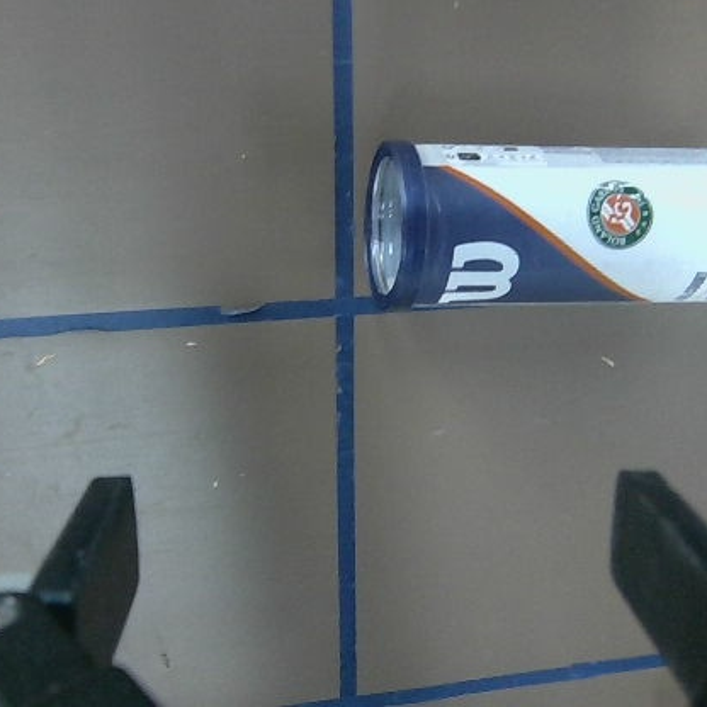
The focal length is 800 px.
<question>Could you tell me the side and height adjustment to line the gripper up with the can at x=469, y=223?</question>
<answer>Right 4.8 cm / up 3.3 cm.</answer>
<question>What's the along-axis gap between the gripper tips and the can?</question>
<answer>18.3 cm.</answer>
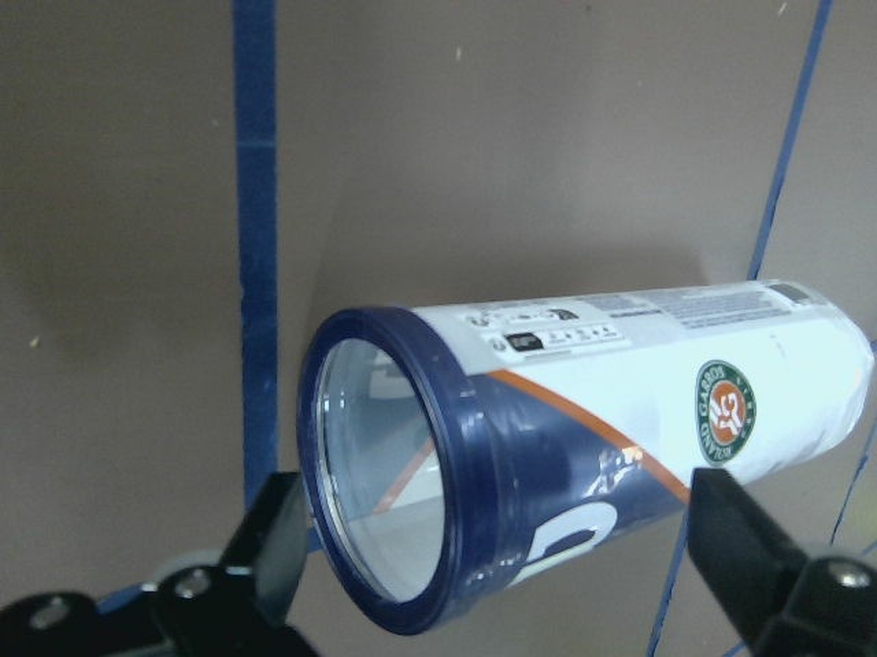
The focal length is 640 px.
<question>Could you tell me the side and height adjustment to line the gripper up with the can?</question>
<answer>Left 0.4 cm / up 2.0 cm.</answer>
